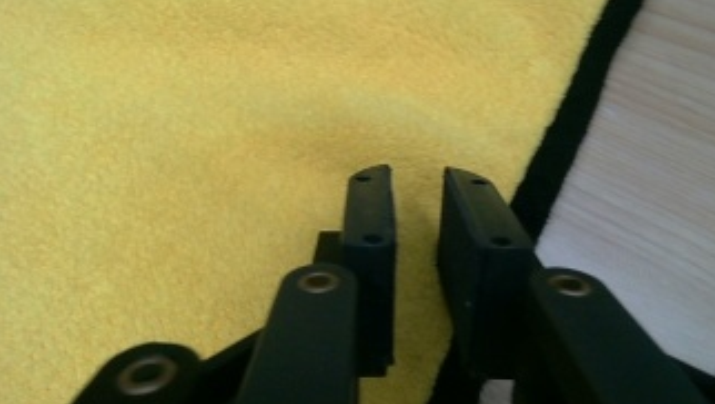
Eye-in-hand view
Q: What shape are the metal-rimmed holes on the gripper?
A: The metal-rimmed holes are round.
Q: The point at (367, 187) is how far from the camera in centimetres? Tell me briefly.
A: The point at (367, 187) is at a depth of 9.3 cm.
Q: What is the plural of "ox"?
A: The plural of "ox" is "oxen".
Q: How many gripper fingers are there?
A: There are two gripper fingers.
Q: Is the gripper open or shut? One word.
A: Open
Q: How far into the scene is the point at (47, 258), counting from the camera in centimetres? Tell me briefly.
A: The depth of the point at (47, 258) is 11.7 cm.
